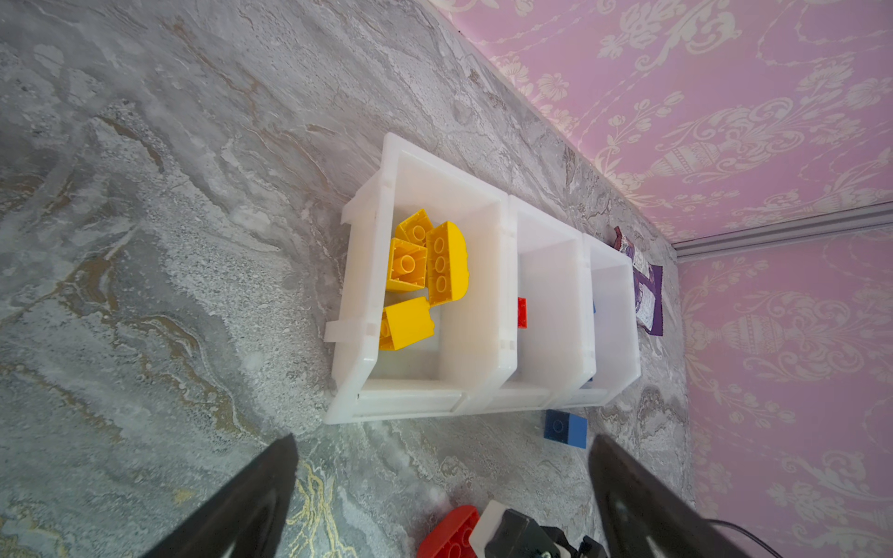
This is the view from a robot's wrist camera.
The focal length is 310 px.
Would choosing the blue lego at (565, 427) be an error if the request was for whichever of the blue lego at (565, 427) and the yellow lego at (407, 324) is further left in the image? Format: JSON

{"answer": "yes"}

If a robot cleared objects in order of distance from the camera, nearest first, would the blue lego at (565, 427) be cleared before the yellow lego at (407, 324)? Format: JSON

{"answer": "no"}

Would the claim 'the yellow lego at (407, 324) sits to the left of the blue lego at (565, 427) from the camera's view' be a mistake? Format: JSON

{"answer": "no"}

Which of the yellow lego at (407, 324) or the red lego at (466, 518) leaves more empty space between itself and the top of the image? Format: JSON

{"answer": "the red lego"}

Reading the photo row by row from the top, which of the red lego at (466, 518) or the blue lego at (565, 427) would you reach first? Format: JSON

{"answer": "the blue lego"}

